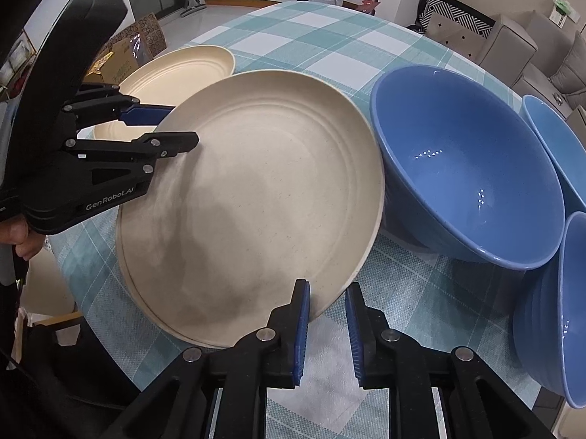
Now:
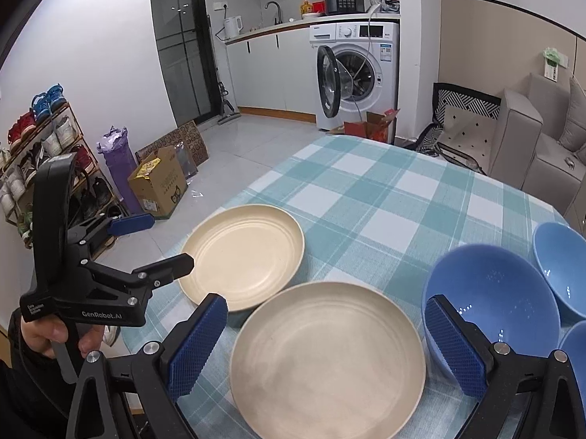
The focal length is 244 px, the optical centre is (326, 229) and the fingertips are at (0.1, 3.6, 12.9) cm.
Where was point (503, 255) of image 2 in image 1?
[481, 93]
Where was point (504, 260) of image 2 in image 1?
[483, 100]
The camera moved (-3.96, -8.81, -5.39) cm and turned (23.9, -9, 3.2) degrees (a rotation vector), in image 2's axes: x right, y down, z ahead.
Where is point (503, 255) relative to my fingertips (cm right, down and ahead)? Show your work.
In image 1: (481, 93)
Lens distortion: too large to triangulate
Depth by eye ≈ 22.5 cm
Right of the camera ≈ 20.4 cm
Down from the camera ≈ 3.0 cm
Offset = (right, down, depth) - fingertips = (20.4, 3.0, 22.5) - (0.1, 3.6, 12.9) = (20.3, -0.6, 9.6) cm
If I closed now, would that point be between the fingertips? no
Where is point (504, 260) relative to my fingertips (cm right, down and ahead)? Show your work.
In image 1: (483, 100)
Lens distortion: too large to triangulate
Depth by eye ≈ 22.4 cm
Right of the camera ≈ 20.5 cm
Down from the camera ≈ 3.5 cm
Offset = (right, down, depth) - fingertips = (20.5, 3.5, 22.4) - (0.1, 3.6, 12.9) = (20.4, -0.1, 9.5) cm
If I closed now, would that point be between the fingertips? no
